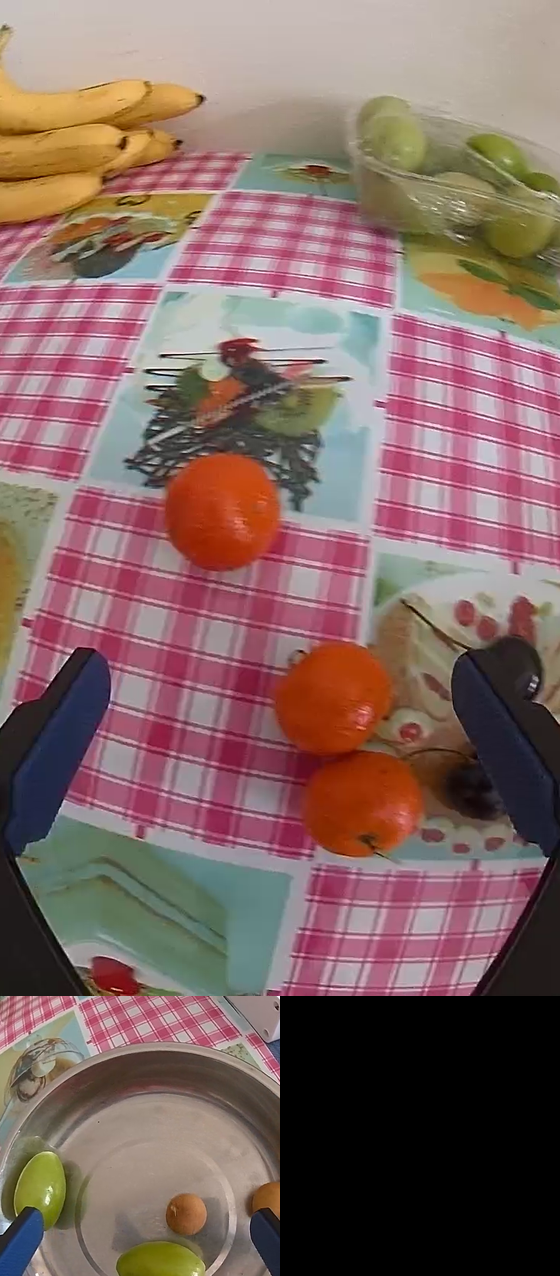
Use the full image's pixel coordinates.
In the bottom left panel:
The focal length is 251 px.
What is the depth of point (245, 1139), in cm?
16.6
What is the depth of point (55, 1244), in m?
0.172
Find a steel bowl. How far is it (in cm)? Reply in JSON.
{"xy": [221, 1060], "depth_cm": 15.6}
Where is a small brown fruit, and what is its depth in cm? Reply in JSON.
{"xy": [186, 1213], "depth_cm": 14.1}
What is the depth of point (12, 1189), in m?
0.170
